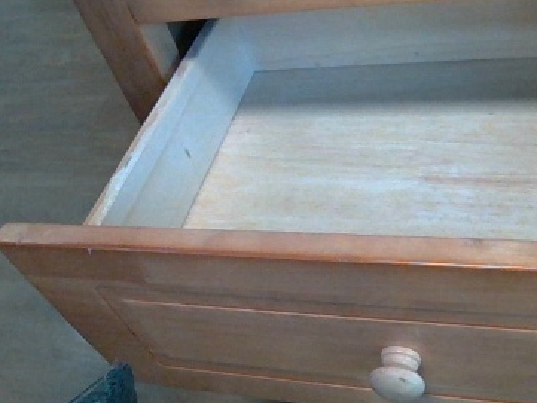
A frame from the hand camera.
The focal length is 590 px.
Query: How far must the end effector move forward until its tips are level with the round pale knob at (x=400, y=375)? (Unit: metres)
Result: 0.12
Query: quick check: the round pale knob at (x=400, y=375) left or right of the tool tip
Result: right
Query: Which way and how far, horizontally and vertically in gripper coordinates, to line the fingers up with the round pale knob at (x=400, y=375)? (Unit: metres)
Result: right 0.03 and down 0.10
